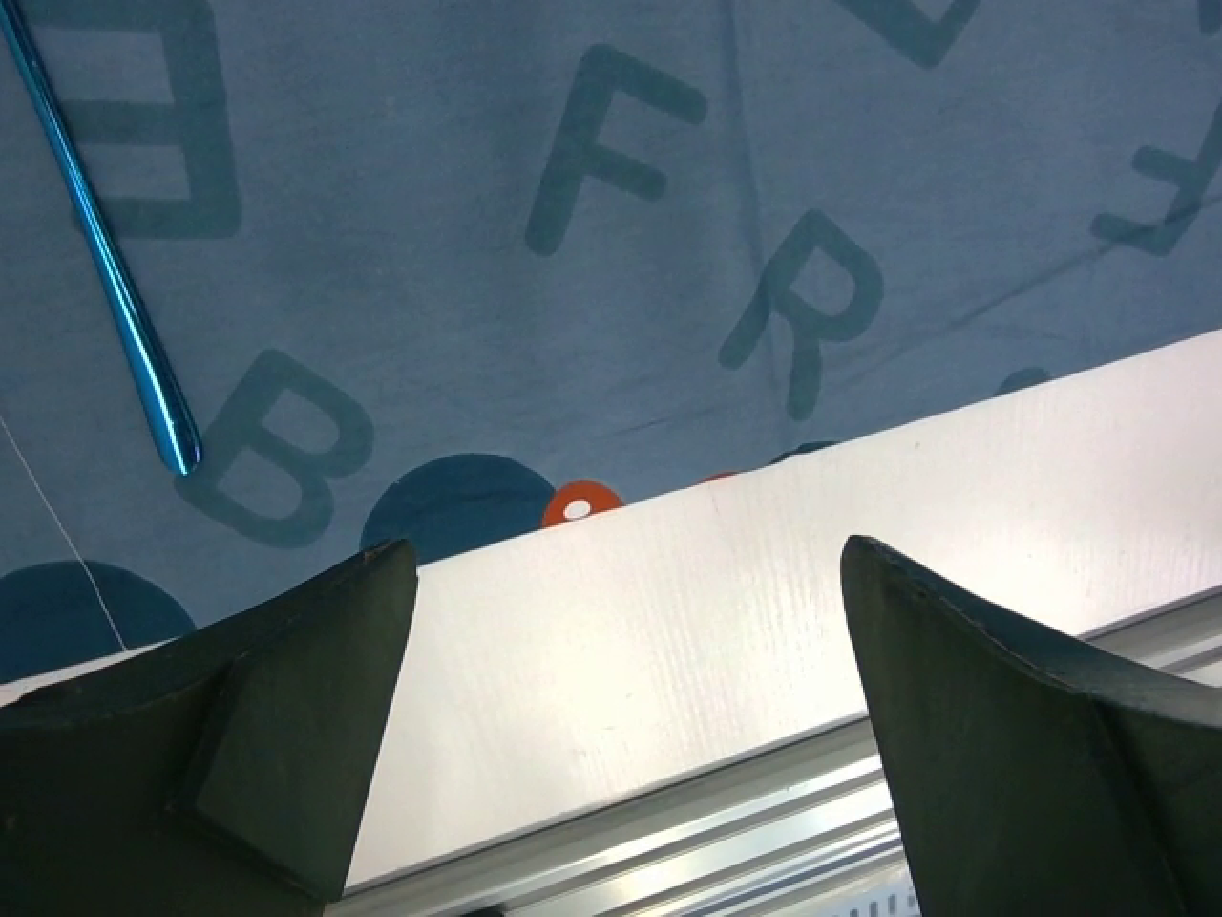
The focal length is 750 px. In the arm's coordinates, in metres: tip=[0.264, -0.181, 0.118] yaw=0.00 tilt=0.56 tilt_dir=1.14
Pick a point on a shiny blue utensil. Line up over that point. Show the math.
Shiny blue utensil: at (172, 425)
Where the gripper would land: (551, 412)
Error right in the image ≈ -0.111 m
Error up in the image ≈ 0.005 m
Image right, in the arm's axes = (cos(yaw), sin(yaw)) = (cos(0.00), sin(0.00)) = (1.000, 0.000)
Image up, in the arm's axes = (-sin(yaw), cos(yaw)) = (0.000, 1.000)
Move = error right · image right + error up · image up = -0.111 · (1.000, 0.000) + 0.005 · (0.000, 1.000) = (-0.111, 0.005) m
New position = tip + move = (0.264, -0.181) + (-0.111, 0.005) = (0.153, -0.176) m
Distance to move = √((-0.111)² + 0.005²) = 0.111 m
Already lined up (within 0.02 m)? 0.111 ≥ 0.02, so no
